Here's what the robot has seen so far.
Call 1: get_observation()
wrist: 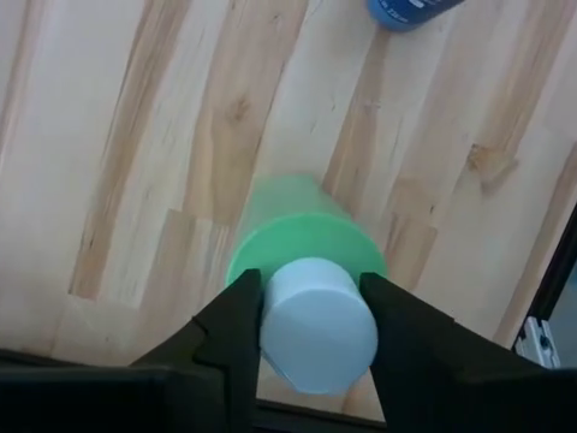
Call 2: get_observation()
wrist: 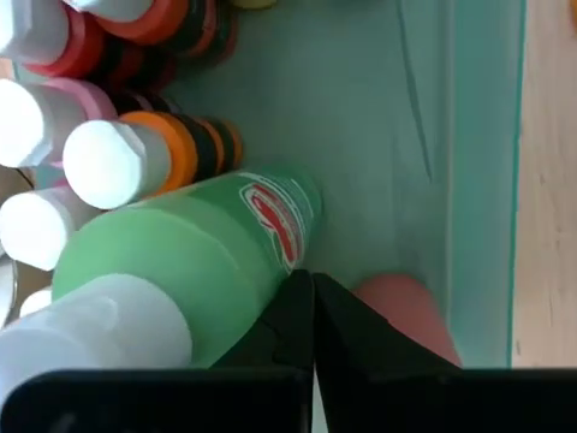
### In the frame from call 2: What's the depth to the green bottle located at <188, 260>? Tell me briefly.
Looks like 3 in.

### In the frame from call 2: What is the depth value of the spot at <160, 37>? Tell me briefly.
I'd say 5 in.

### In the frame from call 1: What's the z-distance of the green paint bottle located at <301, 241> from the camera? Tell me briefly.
I'd estimate 4 in.

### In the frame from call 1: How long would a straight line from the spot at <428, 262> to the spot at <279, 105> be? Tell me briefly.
roughly 6 in

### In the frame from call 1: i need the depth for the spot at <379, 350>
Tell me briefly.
Approximately 3 in.

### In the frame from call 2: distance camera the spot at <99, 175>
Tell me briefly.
Estimated at 5 in.

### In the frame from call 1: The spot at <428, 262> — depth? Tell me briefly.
Around 11 in.

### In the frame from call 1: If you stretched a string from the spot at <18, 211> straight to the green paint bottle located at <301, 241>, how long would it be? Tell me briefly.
It's about 8 in.

